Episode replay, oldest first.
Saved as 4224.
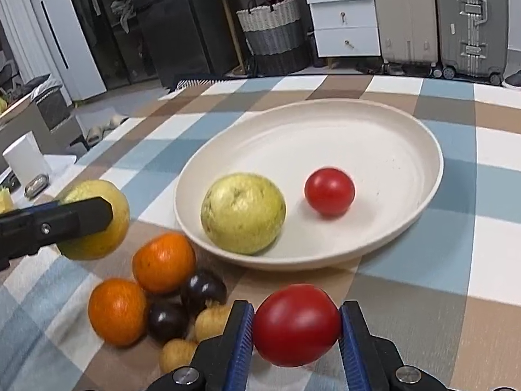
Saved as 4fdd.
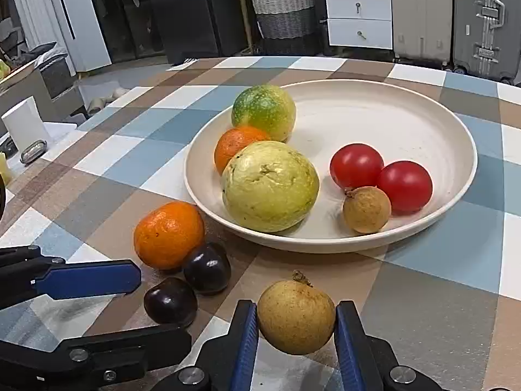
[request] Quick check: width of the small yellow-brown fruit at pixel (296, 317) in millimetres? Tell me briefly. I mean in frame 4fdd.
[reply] 29 mm or so.
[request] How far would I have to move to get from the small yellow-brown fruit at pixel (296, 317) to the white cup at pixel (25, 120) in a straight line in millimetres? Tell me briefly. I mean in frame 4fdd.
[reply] 785 mm
